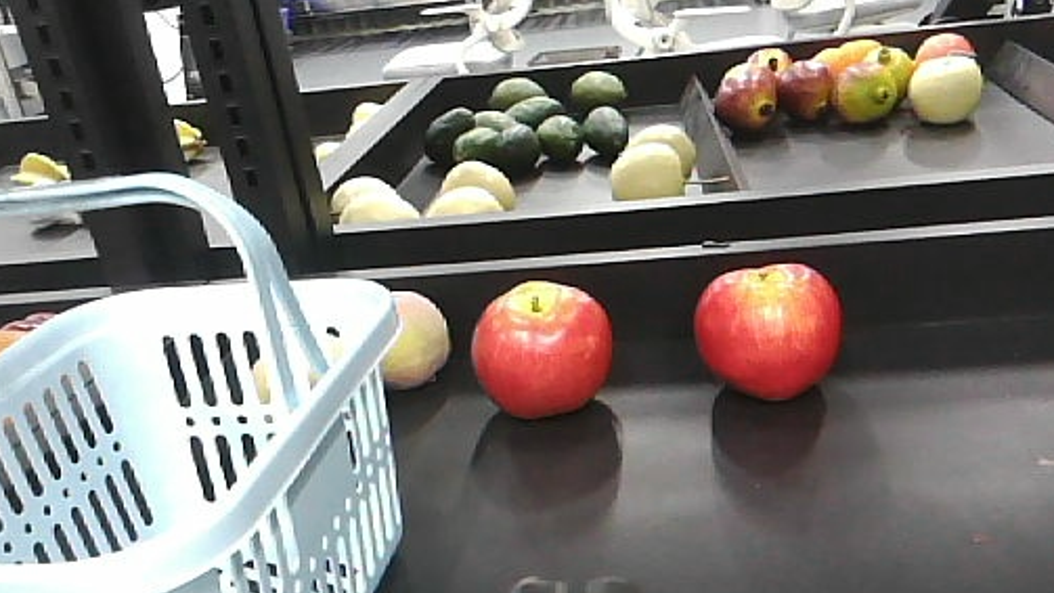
Set the gripper width for the red apple at x=543, y=336: how wide is it? [centimeters]

9.4

How much distance separates the camera from the basket at x=59, y=587? [centimeters]

33.9

distance from the red apple at x=543, y=336 to the basket at x=59, y=587? [centimeters]

38.7

